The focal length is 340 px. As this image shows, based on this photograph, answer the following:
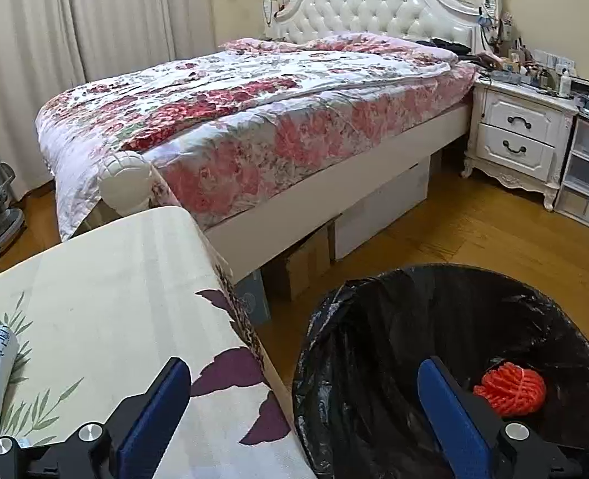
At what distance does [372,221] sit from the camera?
1274 mm

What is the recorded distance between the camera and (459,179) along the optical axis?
168.2cm

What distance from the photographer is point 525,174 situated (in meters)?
1.417

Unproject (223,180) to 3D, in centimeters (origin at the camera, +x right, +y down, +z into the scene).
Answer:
(-14.3, -12.1, 67.8)

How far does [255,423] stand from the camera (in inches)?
6.02

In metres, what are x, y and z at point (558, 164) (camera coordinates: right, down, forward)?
(1.263, -0.402, 1.268)

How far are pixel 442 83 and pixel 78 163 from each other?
4.221 ft

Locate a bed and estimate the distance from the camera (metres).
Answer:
(260, 104), 0.736 metres

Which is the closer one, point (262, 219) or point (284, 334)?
point (262, 219)

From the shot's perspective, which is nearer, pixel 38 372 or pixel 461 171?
pixel 38 372

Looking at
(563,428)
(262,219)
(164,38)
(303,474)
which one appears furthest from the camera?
(164,38)

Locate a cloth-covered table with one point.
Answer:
(110,304)

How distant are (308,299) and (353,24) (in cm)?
198.5

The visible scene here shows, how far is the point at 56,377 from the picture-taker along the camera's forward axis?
173 mm

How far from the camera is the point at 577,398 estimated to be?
20.4 centimetres

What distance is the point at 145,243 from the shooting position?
0.289 metres

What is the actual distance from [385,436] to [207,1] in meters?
3.533

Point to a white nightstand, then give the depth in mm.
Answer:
(515,137), 1372 mm

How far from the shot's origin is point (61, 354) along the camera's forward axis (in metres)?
0.188

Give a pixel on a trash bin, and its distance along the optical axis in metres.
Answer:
[321,359], 0.251 metres

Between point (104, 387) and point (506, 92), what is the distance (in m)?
1.782
